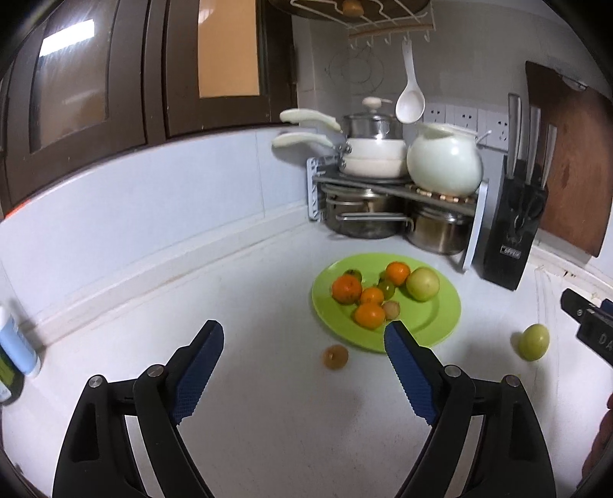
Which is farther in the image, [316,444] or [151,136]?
[151,136]

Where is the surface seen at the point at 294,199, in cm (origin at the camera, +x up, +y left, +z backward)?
(15.2, 2.5, -57.7)

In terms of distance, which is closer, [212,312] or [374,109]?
[212,312]

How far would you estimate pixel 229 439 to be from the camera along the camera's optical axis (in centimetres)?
16.6

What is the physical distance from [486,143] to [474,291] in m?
0.354

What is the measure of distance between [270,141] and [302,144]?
0.095m

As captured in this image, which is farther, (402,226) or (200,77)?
(402,226)

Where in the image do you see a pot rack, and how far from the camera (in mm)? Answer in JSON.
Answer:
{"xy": [395, 192], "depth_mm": 408}

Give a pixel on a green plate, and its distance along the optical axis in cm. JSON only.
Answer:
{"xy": [441, 322], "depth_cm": 26.2}

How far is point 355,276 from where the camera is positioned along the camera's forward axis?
34.3cm

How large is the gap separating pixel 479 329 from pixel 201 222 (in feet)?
1.686

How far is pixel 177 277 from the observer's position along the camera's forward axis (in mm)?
411

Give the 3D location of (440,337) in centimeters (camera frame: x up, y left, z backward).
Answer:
(-9.3, -16.3, -23.6)

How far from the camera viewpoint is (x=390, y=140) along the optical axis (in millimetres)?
425

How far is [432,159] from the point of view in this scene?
330mm

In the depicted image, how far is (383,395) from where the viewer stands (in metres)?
0.202

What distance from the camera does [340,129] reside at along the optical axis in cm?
44.8

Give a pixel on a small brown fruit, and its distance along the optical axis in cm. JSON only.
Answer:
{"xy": [336, 357], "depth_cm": 22.9}

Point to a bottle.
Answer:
(15, 345)

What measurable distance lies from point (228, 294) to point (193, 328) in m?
0.085

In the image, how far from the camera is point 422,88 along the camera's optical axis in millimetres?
424

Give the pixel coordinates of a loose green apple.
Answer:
(533, 342)
